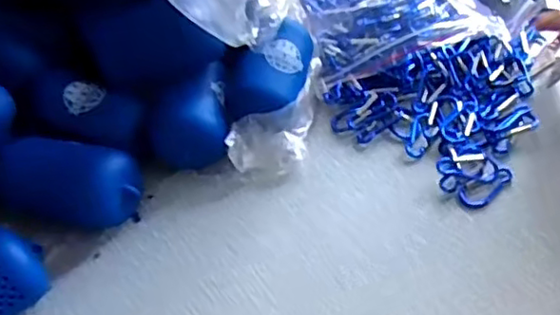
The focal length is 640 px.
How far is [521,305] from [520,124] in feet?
0.509

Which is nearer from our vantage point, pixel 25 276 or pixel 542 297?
pixel 542 297

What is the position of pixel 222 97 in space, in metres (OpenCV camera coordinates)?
(-0.041, -0.045, 0.490)

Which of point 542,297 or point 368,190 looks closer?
point 542,297

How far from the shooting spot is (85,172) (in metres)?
0.458

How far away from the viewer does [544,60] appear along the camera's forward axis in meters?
0.513

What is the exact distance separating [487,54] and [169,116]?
0.844ft

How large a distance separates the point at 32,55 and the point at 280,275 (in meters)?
0.248

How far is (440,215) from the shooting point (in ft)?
1.408

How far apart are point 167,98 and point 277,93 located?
7.8cm

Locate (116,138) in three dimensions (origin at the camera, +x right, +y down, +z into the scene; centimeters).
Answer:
(-11.3, -1.4, 48.1)

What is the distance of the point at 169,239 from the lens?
1.510 ft

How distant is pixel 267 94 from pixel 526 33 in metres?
0.235

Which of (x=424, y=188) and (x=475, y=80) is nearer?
(x=424, y=188)

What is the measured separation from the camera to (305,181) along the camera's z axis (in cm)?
47.1

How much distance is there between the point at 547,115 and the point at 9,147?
388 mm

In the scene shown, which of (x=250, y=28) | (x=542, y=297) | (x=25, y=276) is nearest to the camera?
(x=542, y=297)

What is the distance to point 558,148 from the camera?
0.451m

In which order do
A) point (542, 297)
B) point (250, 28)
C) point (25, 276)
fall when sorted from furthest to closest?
point (250, 28), point (25, 276), point (542, 297)

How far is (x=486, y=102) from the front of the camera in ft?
1.588

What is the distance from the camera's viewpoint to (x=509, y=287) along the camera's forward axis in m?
0.382

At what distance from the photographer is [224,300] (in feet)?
1.364

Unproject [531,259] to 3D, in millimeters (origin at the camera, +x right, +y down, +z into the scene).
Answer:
(161, 66, 390)
